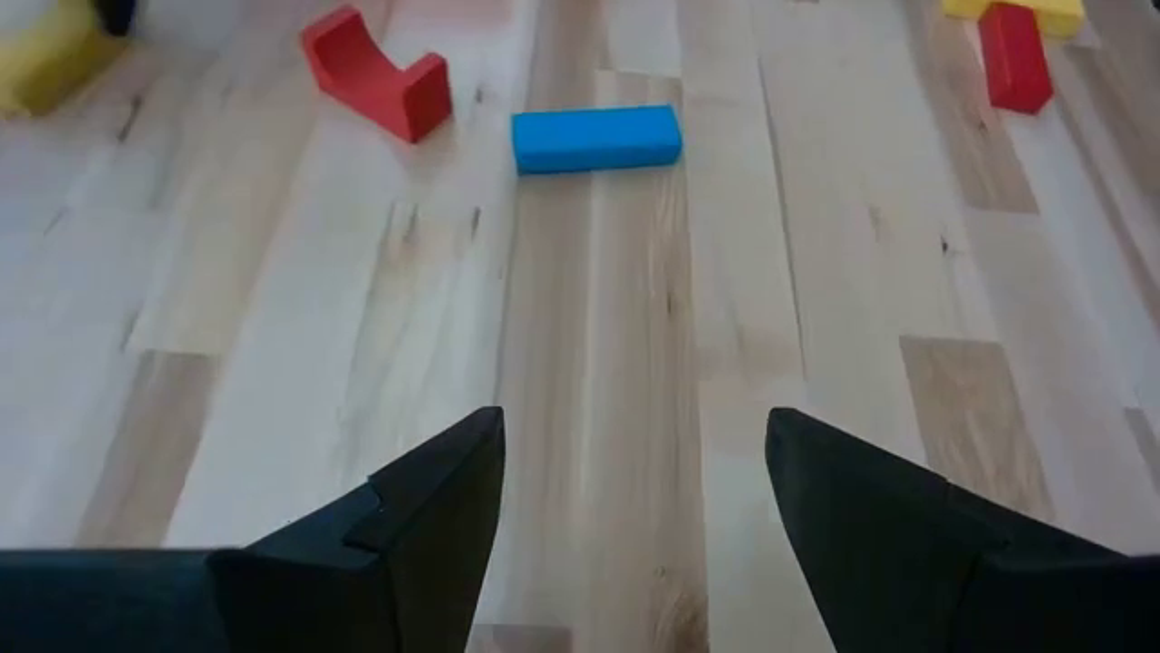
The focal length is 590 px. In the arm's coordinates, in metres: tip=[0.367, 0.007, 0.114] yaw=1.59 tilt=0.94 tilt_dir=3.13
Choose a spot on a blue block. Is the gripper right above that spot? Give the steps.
Blue block: pixel (589, 138)
Spot straight below the gripper: (604, 561)
Error right in the picture ≈ -0.005 m
Error up in the picture ≈ 0.173 m
Picture right, in the arm's axes = (cos(yaw), sin(yaw)) = (cos(1.59), sin(1.59)) = (-0.019, 1.000)
Picture up, in the arm's axes = (-sin(yaw), cos(yaw)) = (-1.000, -0.019)
Move = error right × picture right + error up × picture up = -0.005 × (-0.019, 1.000) + 0.173 × (-1.000, -0.019) = (-0.173, -0.008) m
New position = tip + move = (0.367, 0.007) + (-0.173, -0.008) = (0.194, -0.001) m
Distance to move = √((-0.173)² + (-0.008)²) = 0.173 m
Lined up (within 0.02 m)? 0.173 ≥ 0.02, so no
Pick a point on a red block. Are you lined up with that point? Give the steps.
Red block: pixel (1021, 91)
Spot straight below the gripper: (604, 561)
Error right in the picture ≈ 0.227 m
Error up in the picture ≈ 0.235 m
Picture right, in the arm's axes = (cos(yaw), sin(yaw)) = (cos(1.59), sin(1.59)) = (-0.019, 1.000)
Picture up, in the arm's axes = (-sin(yaw), cos(yaw)) = (-1.000, -0.019)
Move = error right × picture right + error up × picture up = 0.227 × (-0.019, 1.000) + 0.235 × (-1.000, -0.019) = (-0.239, 0.223) m
New position = tip + move = (0.367, 0.007) + (-0.239, 0.223) = (0.128, 0.230) m
Distance to move = √((-0.239)² + 0.223²) = 0.327 m
Lined up (within 0.02 m)? 0.327 ≥ 0.02, so no
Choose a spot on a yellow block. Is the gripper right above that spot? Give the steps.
Yellow block: pixel (62, 51)
Spot straight below the gripper: (604, 561)
Error right in the picture ≈ -0.242 m
Error up in the picture ≈ 0.204 m
Picture right, in the arm's axes = (cos(yaw), sin(yaw)) = (cos(1.59), sin(1.59)) = (-0.019, 1.000)
Picture up, in the arm's axes = (-sin(yaw), cos(yaw)) = (-1.000, -0.019)
Move = error right × picture right + error up × picture up = -0.242 × (-0.019, 1.000) + 0.204 × (-1.000, -0.019) = (-0.199, -0.246) m
New position = tip + move = (0.367, 0.007) + (-0.199, -0.246) = (0.168, -0.239) m
Distance to move = √((-0.199)² + (-0.246)²) = 0.316 m
Lined up (within 0.02 m)? 0.316 ≥ 0.02, so no
